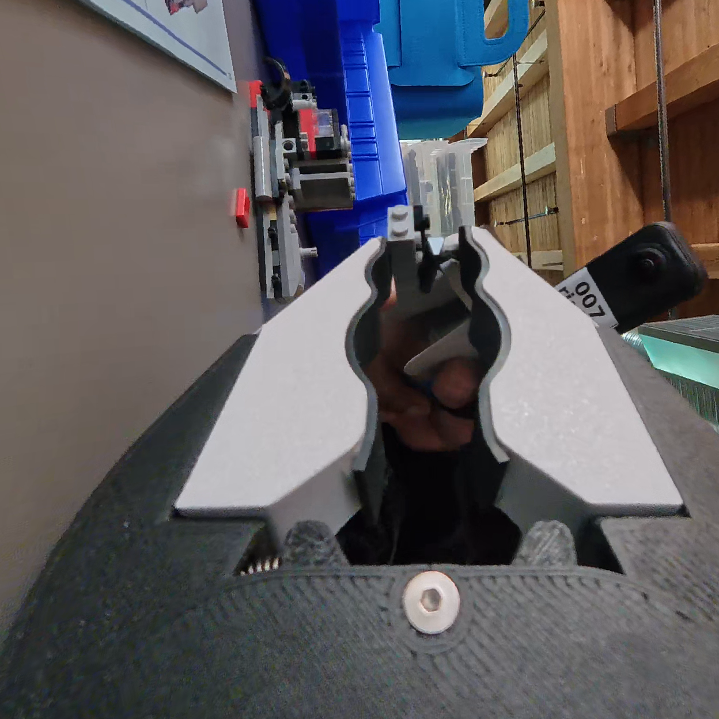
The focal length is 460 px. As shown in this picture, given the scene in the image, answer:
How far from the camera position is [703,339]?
1.90 meters

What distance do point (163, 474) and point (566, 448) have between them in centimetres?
6.0

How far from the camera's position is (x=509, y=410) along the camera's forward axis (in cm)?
7.7

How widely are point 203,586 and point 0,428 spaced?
0.109ft

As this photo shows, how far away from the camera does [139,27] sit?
0.11 m

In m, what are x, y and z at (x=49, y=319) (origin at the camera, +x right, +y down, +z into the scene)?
(-0.046, -0.007, 0.078)

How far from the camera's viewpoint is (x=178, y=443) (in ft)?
0.26

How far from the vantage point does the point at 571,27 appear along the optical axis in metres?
3.35

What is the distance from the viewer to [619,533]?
60mm

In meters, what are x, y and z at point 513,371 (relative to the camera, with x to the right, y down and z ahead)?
(0.029, 0.002, 0.083)

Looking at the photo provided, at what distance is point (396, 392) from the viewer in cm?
23.4

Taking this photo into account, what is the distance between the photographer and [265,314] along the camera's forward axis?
240 mm

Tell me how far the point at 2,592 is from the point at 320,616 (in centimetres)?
4.2

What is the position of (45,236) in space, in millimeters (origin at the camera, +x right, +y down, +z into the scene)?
(-47, -20, 78)

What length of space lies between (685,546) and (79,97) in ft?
0.40

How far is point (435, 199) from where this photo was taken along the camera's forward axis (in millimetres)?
1860

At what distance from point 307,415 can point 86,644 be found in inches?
1.42
